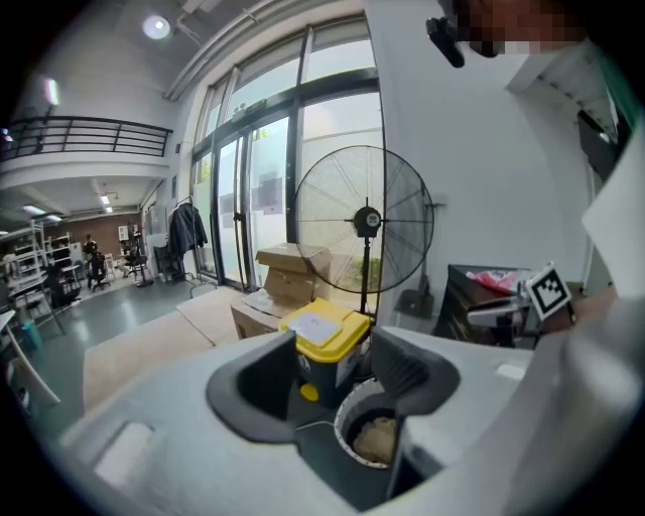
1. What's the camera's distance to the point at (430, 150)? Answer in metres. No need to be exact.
About 0.80 m.
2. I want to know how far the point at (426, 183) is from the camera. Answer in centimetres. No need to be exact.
86 cm.
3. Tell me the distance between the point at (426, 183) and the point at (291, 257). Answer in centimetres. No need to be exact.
Around 107 cm.
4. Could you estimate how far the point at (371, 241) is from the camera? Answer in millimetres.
That's 901 mm.
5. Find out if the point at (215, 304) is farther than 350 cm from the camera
No.
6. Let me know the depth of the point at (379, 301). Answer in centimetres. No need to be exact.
Its depth is about 113 cm.
